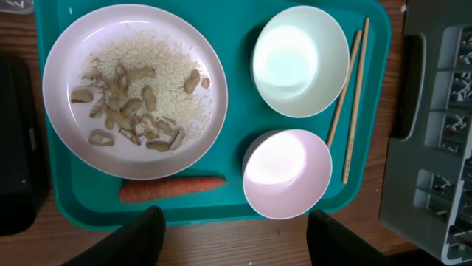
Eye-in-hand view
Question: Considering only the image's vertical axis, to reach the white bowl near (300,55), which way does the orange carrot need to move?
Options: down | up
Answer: up

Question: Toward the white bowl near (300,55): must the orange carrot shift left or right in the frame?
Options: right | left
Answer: right

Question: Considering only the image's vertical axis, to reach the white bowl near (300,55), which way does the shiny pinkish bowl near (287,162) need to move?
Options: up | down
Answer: up

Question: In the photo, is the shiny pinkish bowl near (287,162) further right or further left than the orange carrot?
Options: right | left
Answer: right

